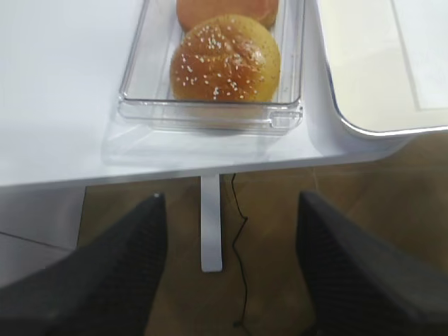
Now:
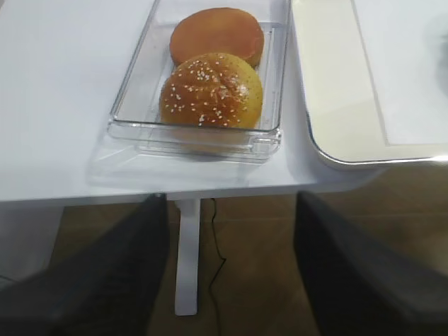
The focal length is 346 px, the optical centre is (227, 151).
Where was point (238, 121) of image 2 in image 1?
[255, 92]
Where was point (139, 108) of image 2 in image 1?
[150, 81]
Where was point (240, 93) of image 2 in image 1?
[256, 61]
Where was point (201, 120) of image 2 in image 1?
[215, 93]
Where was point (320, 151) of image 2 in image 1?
[344, 120]
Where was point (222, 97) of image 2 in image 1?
[236, 67]
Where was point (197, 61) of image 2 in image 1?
[207, 27]
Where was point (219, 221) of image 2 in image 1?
[238, 181]
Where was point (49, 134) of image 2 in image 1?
[61, 114]
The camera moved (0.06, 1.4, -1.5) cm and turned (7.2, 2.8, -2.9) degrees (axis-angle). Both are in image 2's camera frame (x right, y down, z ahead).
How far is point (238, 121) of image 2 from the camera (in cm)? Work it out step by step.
Same point in image 1: (255, 92)
Lens distortion: small
With the camera's turn undone = (255, 92) rotated by (-7.2, -2.8, 2.9) degrees = (240, 137)
Disparity in y = 137 - 121 = 16 px
Pixels from centre = 137 - 151 = -14 px
Depth = (focal length * move down - pixels from centre * move ahead) / disparity = (346 * 1.4 - (-14) * (-1.5)) / 16 = (484.4 - 21) / 16 = 463.4 / 16 = 29.0 cm
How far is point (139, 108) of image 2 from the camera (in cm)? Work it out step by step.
Same point in image 1: (150, 81)
Lens distortion: small
With the camera's turn undone = (150, 81) rotated by (-7.2, -2.8, 2.9) degrees = (136, 121)
Disparity in y = 121 - 108 = 13 px
Pixels from centre = 121 - 151 = -30 px
Depth = (focal length * move down - pixels from centre * move ahead) / disparity = (346 * 1.4 - (-30) * (-1.5)) / 13 = (484.4 - 45) / 13 = 439.4 / 13 = 33.8 cm
